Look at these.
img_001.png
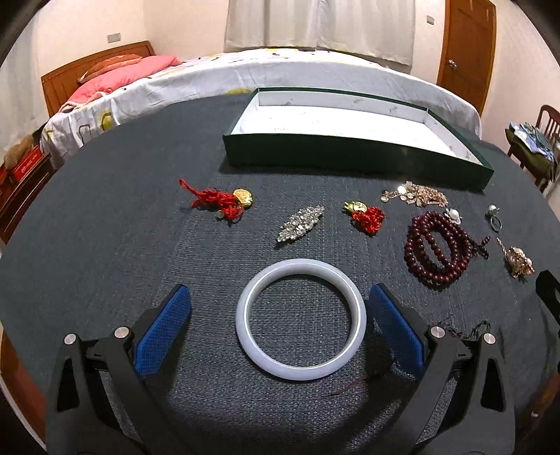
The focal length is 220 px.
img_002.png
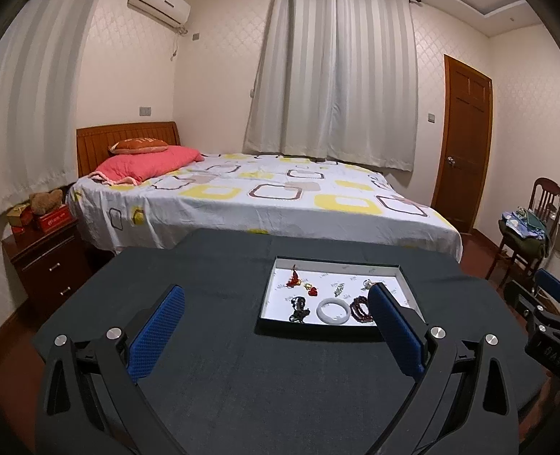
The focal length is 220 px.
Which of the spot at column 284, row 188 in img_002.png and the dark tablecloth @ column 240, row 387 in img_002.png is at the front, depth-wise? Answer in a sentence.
Pretty sure it's the dark tablecloth @ column 240, row 387 in img_002.png.
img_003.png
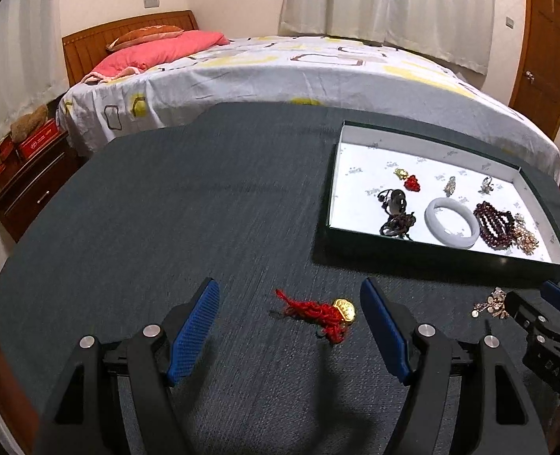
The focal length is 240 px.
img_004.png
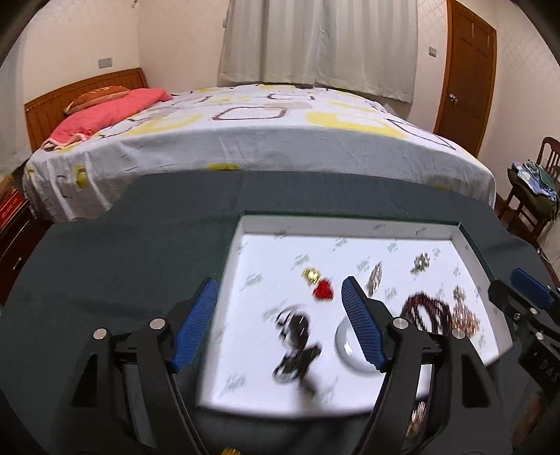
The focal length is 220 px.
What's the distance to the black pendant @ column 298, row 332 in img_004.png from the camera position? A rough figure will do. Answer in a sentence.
I'd say 172 millimeters.
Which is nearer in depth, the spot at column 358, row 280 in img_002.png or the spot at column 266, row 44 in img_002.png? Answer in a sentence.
The spot at column 358, row 280 in img_002.png is the nearer one.
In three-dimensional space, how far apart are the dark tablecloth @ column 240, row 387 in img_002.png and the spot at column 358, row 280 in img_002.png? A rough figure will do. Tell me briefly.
374 millimeters or so.
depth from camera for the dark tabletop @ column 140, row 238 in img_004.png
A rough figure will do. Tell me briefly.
Around 263 millimeters.
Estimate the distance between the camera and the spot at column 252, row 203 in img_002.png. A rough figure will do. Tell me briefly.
About 811 millimeters from the camera.
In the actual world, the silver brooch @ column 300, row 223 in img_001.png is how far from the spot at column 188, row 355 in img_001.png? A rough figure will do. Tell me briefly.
roughly 109 millimeters
